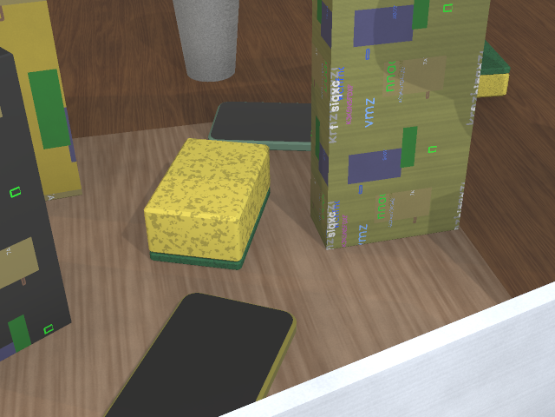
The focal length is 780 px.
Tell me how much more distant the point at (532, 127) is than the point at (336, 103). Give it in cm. The point at (532, 127) is 19.6 cm farther back.
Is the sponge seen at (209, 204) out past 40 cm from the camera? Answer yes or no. Yes
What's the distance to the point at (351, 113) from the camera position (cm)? 45.6 cm.
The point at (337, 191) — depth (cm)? 48.4 cm.
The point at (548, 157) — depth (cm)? 60.5 cm, roughly.
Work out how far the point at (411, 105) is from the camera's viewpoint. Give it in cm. The point at (411, 105) sits about 46.2 cm away.
